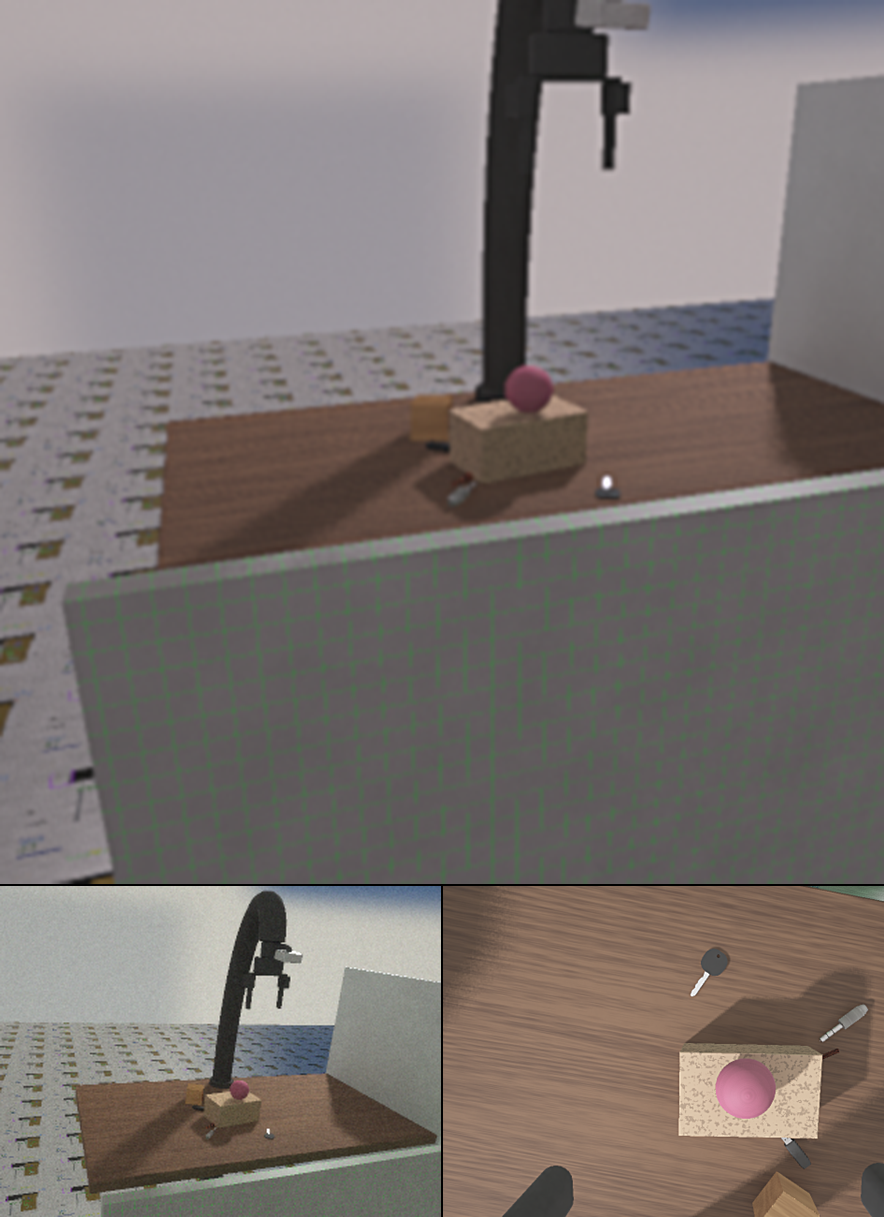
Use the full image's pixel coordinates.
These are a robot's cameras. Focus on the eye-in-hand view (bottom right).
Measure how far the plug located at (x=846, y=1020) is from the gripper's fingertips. About 36.2cm from the plug located at (x=846, y=1020).
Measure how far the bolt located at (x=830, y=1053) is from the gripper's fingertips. About 35.9cm from the bolt located at (x=830, y=1053).
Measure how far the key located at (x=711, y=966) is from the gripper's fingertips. About 35.0cm from the key located at (x=711, y=966).
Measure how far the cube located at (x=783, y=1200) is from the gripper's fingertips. About 34.3cm from the cube located at (x=783, y=1200).
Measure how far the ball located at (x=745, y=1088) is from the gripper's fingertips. About 22.1cm from the ball located at (x=745, y=1088).
